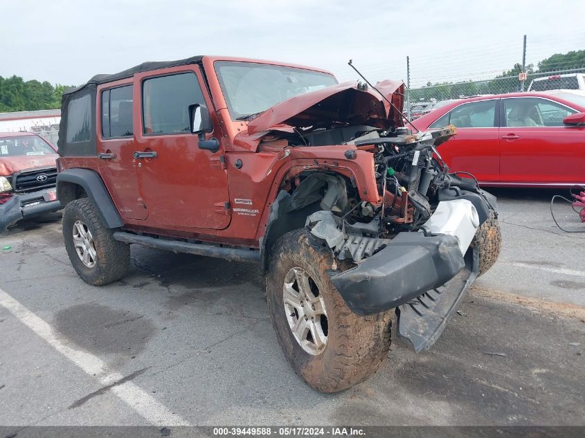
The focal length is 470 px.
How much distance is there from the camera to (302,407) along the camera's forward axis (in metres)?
2.71

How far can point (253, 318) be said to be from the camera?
12.9ft

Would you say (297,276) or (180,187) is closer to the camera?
(297,276)

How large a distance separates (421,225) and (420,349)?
0.69 m

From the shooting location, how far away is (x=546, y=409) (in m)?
2.49

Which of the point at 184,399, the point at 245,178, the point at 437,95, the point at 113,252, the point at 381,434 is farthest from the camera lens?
the point at 437,95

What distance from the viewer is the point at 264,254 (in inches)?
121

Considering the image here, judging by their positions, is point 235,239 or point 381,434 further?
point 235,239

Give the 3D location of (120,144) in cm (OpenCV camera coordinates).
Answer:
(-164, -71, 444)

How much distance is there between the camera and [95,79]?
4.86 meters

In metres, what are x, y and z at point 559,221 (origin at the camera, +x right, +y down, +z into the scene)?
(3.33, 0.03, 5.80)

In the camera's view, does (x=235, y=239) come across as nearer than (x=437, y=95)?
Yes

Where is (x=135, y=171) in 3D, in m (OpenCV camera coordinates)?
(-1.46, -0.44, 4.33)

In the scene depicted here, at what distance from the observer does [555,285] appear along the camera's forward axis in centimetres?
399

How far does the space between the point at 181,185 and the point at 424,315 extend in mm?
2238

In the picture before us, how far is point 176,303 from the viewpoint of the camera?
443 cm

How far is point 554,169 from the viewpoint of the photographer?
20.7ft

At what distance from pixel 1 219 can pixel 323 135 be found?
6.64 metres

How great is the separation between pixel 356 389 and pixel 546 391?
107 cm

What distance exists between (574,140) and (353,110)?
4.15 metres

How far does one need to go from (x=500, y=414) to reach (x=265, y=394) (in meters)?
1.34

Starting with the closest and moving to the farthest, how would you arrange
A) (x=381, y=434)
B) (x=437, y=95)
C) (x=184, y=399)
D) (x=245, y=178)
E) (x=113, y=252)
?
1. (x=381, y=434)
2. (x=184, y=399)
3. (x=245, y=178)
4. (x=113, y=252)
5. (x=437, y=95)

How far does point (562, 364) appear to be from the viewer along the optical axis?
2.88 m
